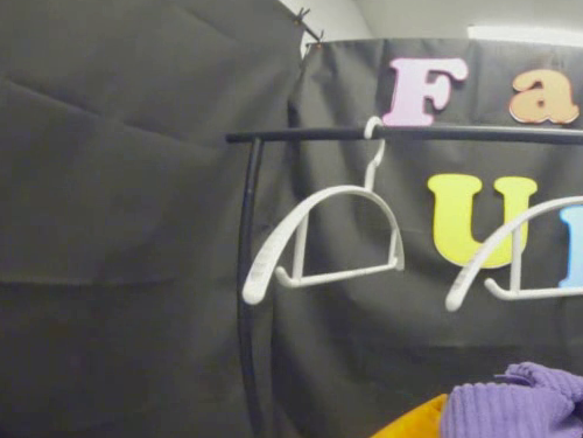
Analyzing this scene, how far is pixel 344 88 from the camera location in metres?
1.341

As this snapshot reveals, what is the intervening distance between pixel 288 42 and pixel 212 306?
1.144 meters

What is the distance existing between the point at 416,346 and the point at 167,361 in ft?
2.258

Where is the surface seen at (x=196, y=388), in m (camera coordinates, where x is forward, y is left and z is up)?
(0.951, 0.324, -0.519)

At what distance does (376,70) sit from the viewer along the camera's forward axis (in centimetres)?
130.6

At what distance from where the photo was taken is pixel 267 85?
1321 millimetres

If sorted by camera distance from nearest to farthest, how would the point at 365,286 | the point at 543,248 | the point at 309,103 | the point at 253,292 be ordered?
the point at 253,292 < the point at 543,248 < the point at 365,286 < the point at 309,103

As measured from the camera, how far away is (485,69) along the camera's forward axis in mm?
1113

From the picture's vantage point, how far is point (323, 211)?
1170mm

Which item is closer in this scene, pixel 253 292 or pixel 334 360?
pixel 253 292

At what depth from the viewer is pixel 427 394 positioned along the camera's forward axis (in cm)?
88.4

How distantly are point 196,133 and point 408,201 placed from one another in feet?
2.211

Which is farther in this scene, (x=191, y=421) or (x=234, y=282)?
(x=234, y=282)

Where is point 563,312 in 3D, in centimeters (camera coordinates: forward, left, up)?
(74.2, -66.9, -29.5)

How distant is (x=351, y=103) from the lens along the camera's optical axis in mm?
1310

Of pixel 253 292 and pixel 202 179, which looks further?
pixel 202 179

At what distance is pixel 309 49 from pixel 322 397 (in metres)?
1.479

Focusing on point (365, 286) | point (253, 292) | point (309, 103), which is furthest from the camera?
point (309, 103)

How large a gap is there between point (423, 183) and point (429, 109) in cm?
36.6

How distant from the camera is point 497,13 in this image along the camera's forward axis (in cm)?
231.7

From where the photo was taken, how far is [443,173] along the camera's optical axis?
3.315 ft

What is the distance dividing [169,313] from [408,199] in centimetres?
77.3

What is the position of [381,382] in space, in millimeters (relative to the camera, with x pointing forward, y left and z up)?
(957, -213, -529)
